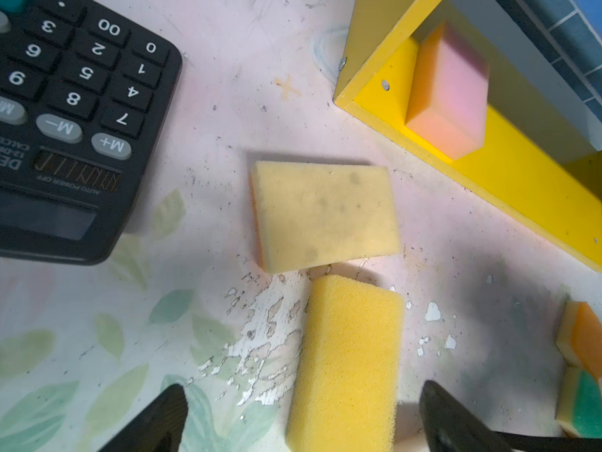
The tan sponge near x=324, y=215 sits 0.183 m from the camera.
In this image, the depth of the point at x=133, y=197 is roughly 0.133 m.
Measured from the camera, the farther of the green-and-yellow sponge near x=586, y=407 and the yellow sponge near x=348, y=364 is the green-and-yellow sponge.
From the camera, the point at x=513, y=133 is more distant than the point at x=407, y=191 by 0.079 m.
